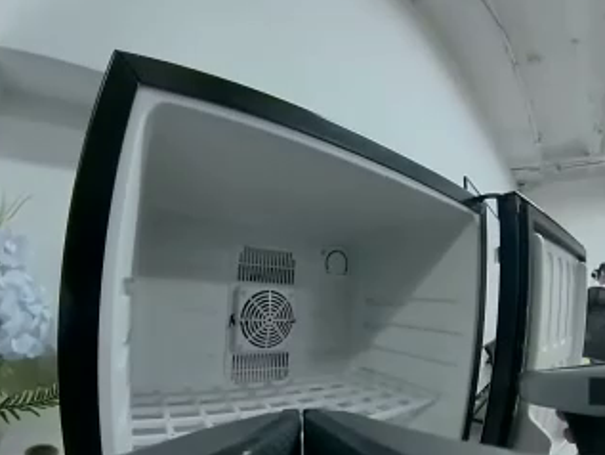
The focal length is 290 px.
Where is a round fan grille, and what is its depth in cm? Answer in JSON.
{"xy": [266, 324], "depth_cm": 39.3}
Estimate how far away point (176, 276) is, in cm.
33.7
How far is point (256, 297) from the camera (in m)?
0.388
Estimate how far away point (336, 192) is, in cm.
26.7
